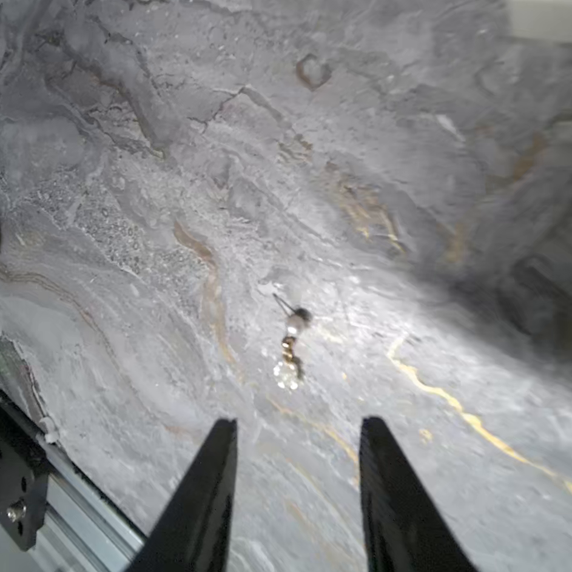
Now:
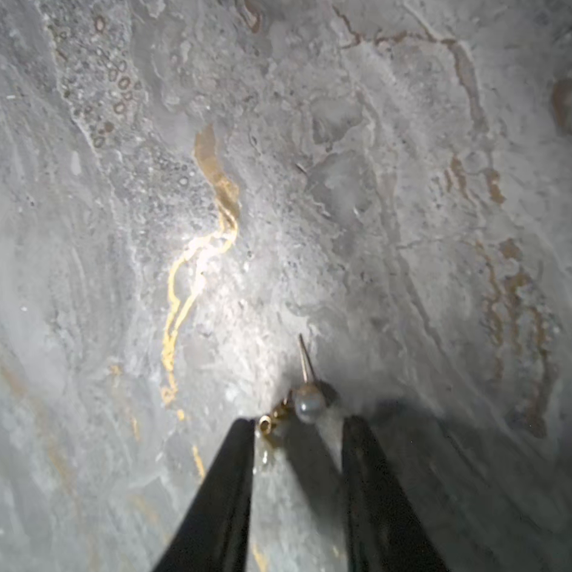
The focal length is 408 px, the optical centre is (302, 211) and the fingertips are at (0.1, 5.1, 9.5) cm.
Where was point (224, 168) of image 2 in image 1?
[193, 236]
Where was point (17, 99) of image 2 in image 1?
[94, 279]
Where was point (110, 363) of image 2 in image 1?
[206, 381]
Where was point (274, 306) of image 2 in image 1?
[253, 288]
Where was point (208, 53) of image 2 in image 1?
[153, 185]
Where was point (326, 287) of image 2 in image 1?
[269, 258]
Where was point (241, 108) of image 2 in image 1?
[182, 200]
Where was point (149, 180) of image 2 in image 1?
[167, 271]
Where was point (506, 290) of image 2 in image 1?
[342, 189]
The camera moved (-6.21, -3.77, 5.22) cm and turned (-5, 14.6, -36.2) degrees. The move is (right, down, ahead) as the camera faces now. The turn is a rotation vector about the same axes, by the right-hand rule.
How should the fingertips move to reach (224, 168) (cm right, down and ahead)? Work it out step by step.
Same point in image 1: (193, 236)
Lens distortion: small
Corrected for the turn = (193, 236) rotated by (5, -14.6, 36.2) degrees = (96, 92)
Shift in x = 96 − 224 = -128 px
Pixels from centre = 96 − 302 = -206 px
Depth = (focal length × move right − pixels from centre × move ahead) / shift = (408 × (-6.21) − (-206) × 5.22) / (-128) = (-2533.68 − (-1075.32)) / (-128) = -1458.36 / (-128) = 11.4 cm
Right of the camera = (x − centre x) × depth / focal length = (224 − 302) × 11.4 / 408 = -2.2 cm
Down from the camera = (y − centre y) × depth / focal length = (168 − 211) × 11.4 / 408 = -1.2 cm
From the fingertips = (right, down, depth) − fingertips = (-2.2, -1.2, 11.4) − (0.1, 5.1, 9.5) = (-2.3, -6.3, 1.9) cm
Between the fingers? no
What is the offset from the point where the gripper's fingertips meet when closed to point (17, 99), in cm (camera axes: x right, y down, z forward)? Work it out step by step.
Same point in image 1: (94, 279)
Lens distortion: small, but non-square pixels can throw off triangulation
Depth ≈ 13.4 cm
Right of the camera ≈ -9.4 cm
Down from the camera ≈ -3.4 cm
From the fingertips = (right, down, depth) − fingertips = (-9.4, -3.4, 13.4) − (0.1, 5.1, 9.5) = (-9.5, -8.5, 3.9) cm
Between the fingers? no
